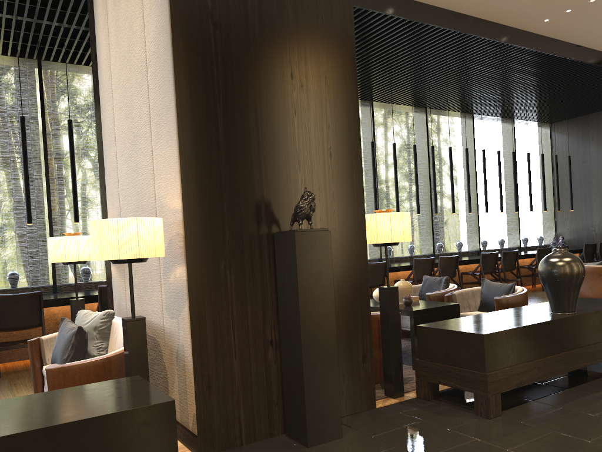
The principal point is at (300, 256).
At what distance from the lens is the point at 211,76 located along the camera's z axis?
2.92 m

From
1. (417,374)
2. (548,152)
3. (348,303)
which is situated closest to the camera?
(348,303)

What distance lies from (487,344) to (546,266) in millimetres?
969

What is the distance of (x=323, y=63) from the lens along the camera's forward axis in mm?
3327

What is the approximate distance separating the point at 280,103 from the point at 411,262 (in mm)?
7003

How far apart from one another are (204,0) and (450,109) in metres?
9.61

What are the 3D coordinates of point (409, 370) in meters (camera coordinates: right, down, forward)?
(0.93, 0.98, 4.48)

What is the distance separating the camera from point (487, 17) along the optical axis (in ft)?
24.1

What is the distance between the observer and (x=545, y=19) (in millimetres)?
7526

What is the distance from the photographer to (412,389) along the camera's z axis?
3.89 m

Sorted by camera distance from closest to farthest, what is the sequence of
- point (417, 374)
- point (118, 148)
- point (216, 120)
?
point (216, 120), point (417, 374), point (118, 148)

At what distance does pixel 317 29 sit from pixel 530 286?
925 centimetres

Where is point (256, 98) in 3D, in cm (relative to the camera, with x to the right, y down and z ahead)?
(-26, -93, 307)

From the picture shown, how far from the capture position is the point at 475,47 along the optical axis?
779 cm

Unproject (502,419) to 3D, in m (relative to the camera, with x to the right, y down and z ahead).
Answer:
(1.22, 0.98, 3.14)

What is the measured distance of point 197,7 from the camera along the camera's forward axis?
2885 millimetres

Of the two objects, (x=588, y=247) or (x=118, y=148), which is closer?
(x=118, y=148)

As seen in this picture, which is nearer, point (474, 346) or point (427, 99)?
point (474, 346)

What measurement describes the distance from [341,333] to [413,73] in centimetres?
679

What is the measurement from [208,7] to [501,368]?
9.06 ft

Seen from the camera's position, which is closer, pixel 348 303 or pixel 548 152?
pixel 348 303

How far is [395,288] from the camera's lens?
3.73m

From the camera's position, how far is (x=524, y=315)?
3794 mm
